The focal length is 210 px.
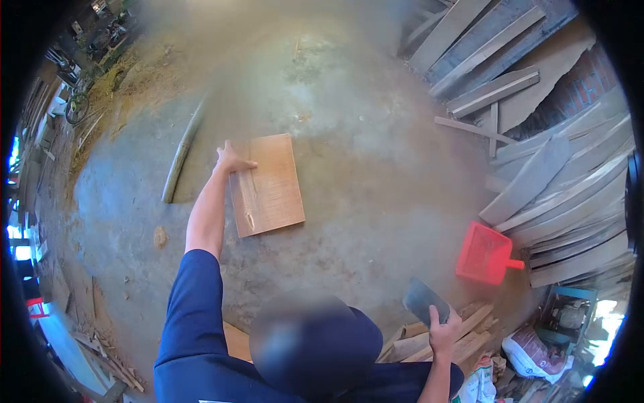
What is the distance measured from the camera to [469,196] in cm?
78.9

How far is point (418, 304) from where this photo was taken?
43.7 cm

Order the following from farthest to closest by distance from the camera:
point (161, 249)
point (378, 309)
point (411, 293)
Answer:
point (378, 309)
point (161, 249)
point (411, 293)

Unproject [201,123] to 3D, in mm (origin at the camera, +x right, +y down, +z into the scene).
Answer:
(-459, -297, 617)

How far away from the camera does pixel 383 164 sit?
2.420 feet

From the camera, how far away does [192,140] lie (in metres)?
0.609

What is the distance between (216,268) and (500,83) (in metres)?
1.198

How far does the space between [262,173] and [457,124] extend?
92.1 cm

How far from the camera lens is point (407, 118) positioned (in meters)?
0.776

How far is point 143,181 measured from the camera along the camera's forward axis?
0.565 m

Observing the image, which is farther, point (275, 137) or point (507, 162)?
point (507, 162)

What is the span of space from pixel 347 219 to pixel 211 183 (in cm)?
44.9

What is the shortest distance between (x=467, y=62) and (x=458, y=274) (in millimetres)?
961

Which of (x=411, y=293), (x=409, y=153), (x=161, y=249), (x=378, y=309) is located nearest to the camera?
(x=411, y=293)

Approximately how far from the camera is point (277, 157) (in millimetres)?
624

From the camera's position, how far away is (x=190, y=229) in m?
0.305

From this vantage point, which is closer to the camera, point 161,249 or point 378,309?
point 161,249

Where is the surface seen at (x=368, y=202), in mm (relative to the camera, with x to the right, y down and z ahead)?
(144, -7, 715)

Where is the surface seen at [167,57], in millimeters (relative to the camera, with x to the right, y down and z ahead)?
(-750, -693, 560)

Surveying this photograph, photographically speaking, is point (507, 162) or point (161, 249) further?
point (507, 162)

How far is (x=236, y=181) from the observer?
1.933 feet

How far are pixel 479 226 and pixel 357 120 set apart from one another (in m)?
0.731

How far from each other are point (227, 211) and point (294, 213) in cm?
22.3
